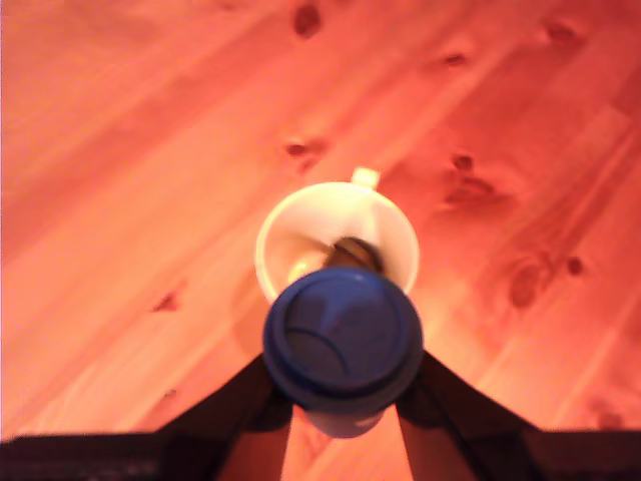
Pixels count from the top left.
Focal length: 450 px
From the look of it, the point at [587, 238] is 33.1 centimetres from the camera.
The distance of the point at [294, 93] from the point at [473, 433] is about 34.1 centimetres.
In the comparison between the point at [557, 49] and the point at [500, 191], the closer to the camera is the point at [500, 191].
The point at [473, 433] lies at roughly 7.4 centimetres from the camera.
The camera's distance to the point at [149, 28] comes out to 39.4 centimetres.
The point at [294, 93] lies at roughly 37.4 centimetres from the camera.
